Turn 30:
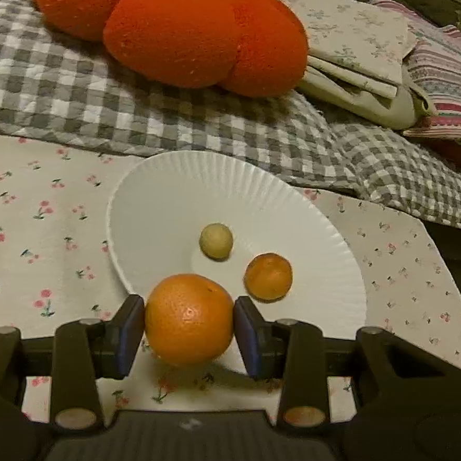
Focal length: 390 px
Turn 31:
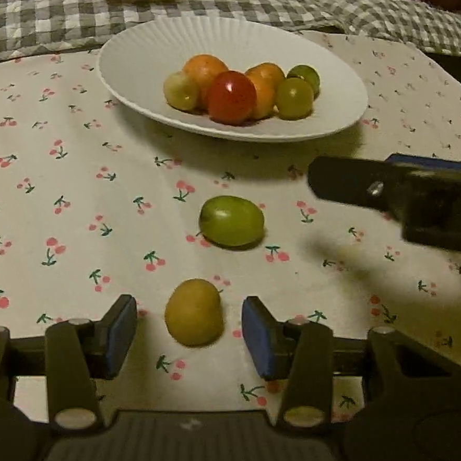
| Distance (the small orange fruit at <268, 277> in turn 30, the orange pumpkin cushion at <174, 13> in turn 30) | 24.1 cm. |
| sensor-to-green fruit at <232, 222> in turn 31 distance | 19.9 cm. |
